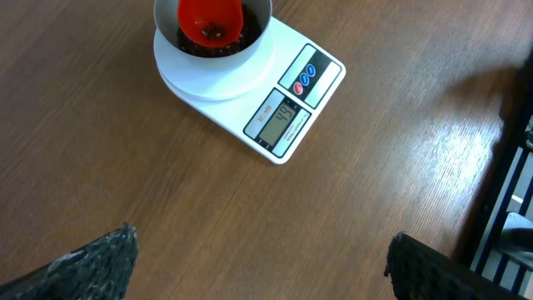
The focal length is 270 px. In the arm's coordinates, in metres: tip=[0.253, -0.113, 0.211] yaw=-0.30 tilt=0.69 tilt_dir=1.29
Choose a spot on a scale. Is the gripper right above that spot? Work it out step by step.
Scale: at (263, 96)
Spot straight below the gripper: (268, 223)
Gap right in the image ≈ -0.008 m
Gap up in the image ≈ 0.146 m
Image right, in the arm's axes = (cos(yaw), sin(yaw)) = (cos(-0.30), sin(-0.30)) = (0.955, -0.296)
Image up, in the arm's axes = (-sin(yaw), cos(yaw)) = (0.296, 0.955)
Move = gap right * image right + gap up * image up = -0.008 * (0.955, -0.296) + 0.146 * (0.296, 0.955) = (0.036, 0.142) m
Goal = tip + move = (0.253, -0.113) + (0.036, 0.142) = (0.289, 0.029) m
Distance to move = sqrt(0.036^2 + 0.142^2) = 0.146 m
Lined up (within 0.02 m)? 0.146 >= 0.02, so no
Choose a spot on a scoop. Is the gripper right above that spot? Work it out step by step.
Scoop: at (202, 13)
Spot straight below the gripper: (268, 223)
Gap right in the image ≈ -0.062 m
Gap up in the image ≈ 0.188 m
Image right, in the arm's axes = (cos(yaw), sin(yaw)) = (cos(-0.30), sin(-0.30)) = (0.955, -0.296)
Image up, in the arm's axes = (-sin(yaw), cos(yaw)) = (0.296, 0.955)
Move = gap right * image right + gap up * image up = -0.062 * (0.955, -0.296) + 0.188 * (0.296, 0.955) = (-0.004, 0.198) m
Goal = tip + move = (0.253, -0.113) + (-0.004, 0.198) = (0.249, 0.085) m
Distance to move = sqrt((-0.004)^2 + 0.198^2) = 0.198 m
Lined up (within 0.02 m)? 0.198 >= 0.02, so no
